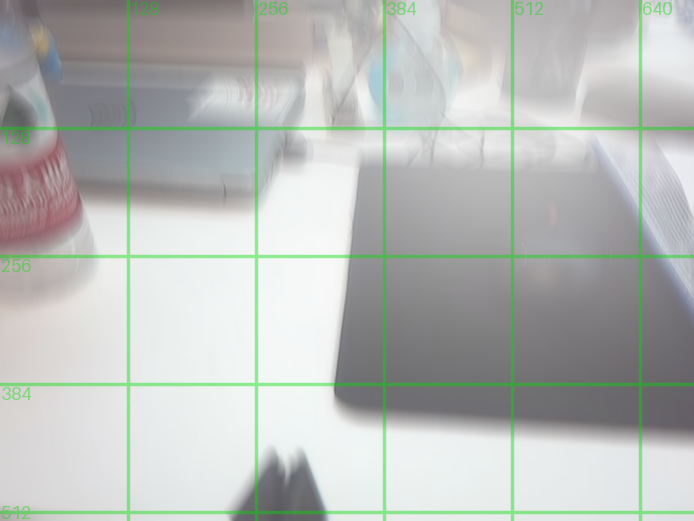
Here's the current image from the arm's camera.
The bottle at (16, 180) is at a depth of 28.7 cm.
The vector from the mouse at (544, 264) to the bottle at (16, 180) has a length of 28.6 cm.
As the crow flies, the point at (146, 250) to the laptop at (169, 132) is 15.1 cm.
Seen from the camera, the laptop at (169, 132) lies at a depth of 47.9 cm.
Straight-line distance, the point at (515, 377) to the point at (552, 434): 3.4 cm.
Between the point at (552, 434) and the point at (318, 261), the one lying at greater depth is the point at (318, 261).
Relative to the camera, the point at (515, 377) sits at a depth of 27.7 cm.
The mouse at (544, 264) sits 31.3 cm from the camera.
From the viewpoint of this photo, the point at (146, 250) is 37.1 cm away.
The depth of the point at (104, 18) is 73.1 cm.
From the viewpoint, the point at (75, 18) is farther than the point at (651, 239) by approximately 37.5 cm.
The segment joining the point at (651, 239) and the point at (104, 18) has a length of 70.3 cm.
